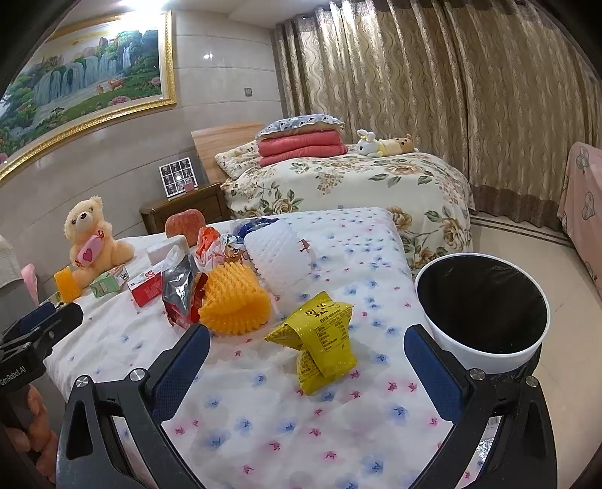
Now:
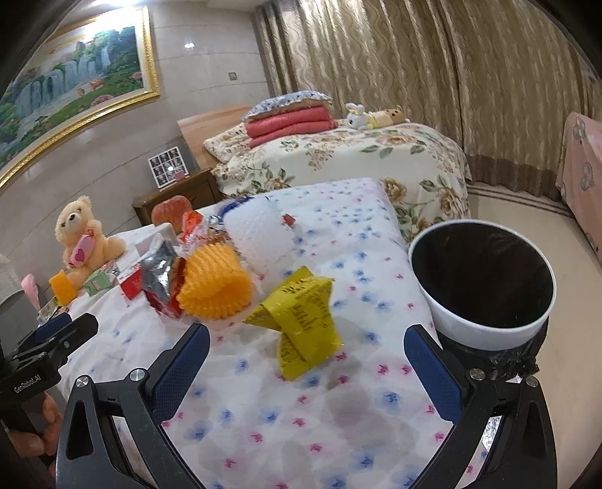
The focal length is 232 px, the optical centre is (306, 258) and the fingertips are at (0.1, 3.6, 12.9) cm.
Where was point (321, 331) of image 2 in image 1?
[339, 350]
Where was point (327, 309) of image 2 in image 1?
[346, 331]
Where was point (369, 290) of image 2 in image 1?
[379, 316]
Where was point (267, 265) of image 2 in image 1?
[284, 287]
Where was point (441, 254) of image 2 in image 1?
[443, 283]
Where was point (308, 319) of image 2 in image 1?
[329, 339]
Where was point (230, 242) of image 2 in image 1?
[249, 262]
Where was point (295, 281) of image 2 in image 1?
[317, 305]
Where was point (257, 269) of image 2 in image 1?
[274, 290]
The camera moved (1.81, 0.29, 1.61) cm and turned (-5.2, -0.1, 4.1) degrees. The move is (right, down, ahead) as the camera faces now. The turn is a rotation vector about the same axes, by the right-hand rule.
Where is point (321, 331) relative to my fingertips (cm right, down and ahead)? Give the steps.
In image 1: (339, 350)
Lens distortion: too large to triangulate
Depth ≈ 14.3 cm
Right of the camera = (x - centre x) × depth / focal length = (321 - 306) × 14.3 / 232 = 0.9 cm
Down from the camera = (y - centre y) × depth / focal length = (331 - 258) × 14.3 / 232 = 4.5 cm
From the fingertips = (right, down, depth) - fingertips = (0.9, 4.5, 14.3) - (0.1, 3.6, 12.9) = (0.8, 0.9, 1.4) cm
Would closing now pinch that exact spot? maybe
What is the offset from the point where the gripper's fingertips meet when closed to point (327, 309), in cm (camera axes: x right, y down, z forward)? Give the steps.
In image 1: (346, 331)
Lens distortion: small
Without the rotation = (346, 331) rotated by (5.2, 0.1, -4.1) degrees = (350, 306)
Parallax in x = 350 - 327 = 23 px
Pixels from centre = 350 - 306 = 44 px
Depth = (focal length × move right - pixels from centre × move ahead) / parallax = (232 × 1.81 - 44 × 1.61) / 23 = (419.92 - 70.84) / 23 = 349.08 / 23 = 15.2 cm
Right of the camera = (x - centre x) × depth / focal length = (327 - 306) × 15.2 / 232 = 1.4 cm
Down from the camera = (y - centre y) × depth / focal length = (309 - 258) × 15.2 / 232 = 3.3 cm
From the fingertips = (right, down, depth) - fingertips = (1.4, 3.3, 15.2) - (0.1, 3.6, 12.9) = (1.3, -0.3, 2.3) cm
Would closing now pinch that exact spot? no
